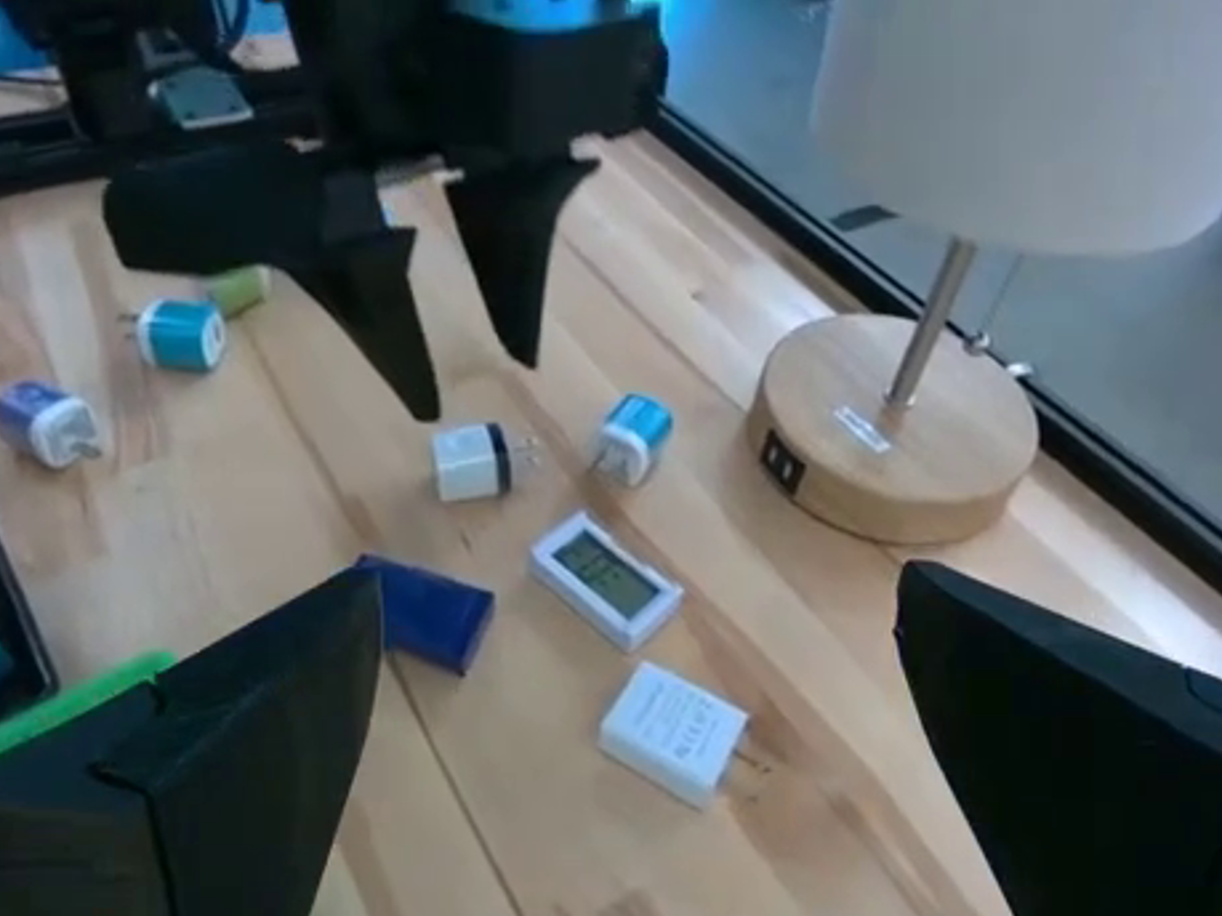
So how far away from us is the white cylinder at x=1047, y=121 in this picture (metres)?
approx. 0.26 metres
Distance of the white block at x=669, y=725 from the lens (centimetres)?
approx. 33 centimetres
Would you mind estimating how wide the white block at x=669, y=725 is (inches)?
approx. 2 inches
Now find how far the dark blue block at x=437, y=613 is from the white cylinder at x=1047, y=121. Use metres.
approx. 0.28 metres
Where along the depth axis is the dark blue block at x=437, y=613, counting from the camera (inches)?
approx. 14 inches
